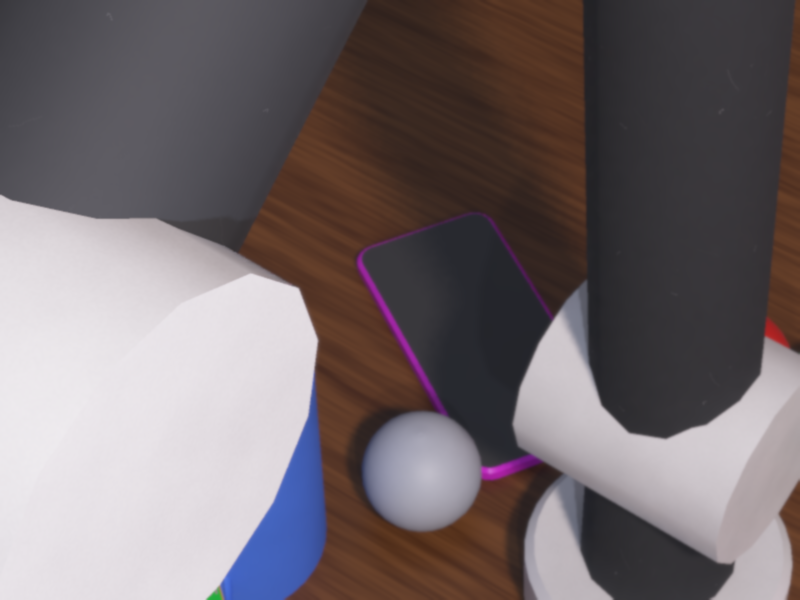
Query: Please tell me the depth of the phone at (463, 326) as seen from the camera.
1. 1117mm 2. 2002mm
Result: 1
Query: Please report the distance between the lens and the ball at (421, 471).
1. 1012mm 2. 556mm
Result: 1
Query: How far does the point at (228, 411) lie from the point of view of this shot?
1. 247mm 2. 428mm
Result: 2
